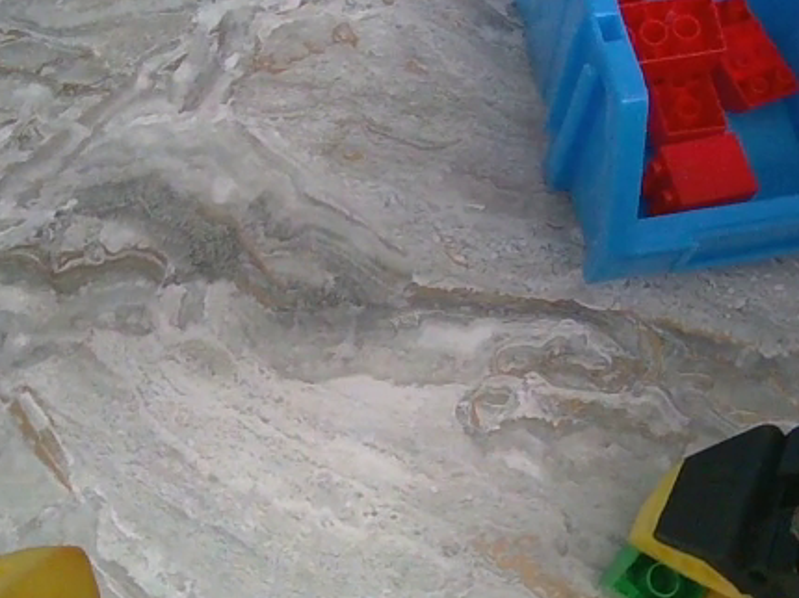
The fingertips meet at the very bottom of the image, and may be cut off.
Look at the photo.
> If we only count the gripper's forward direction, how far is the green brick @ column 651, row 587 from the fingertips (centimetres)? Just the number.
14.5
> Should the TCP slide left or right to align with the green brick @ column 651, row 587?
right
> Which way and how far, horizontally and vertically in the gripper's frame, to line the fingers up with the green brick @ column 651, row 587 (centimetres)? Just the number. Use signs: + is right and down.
[7.9, 15.2]
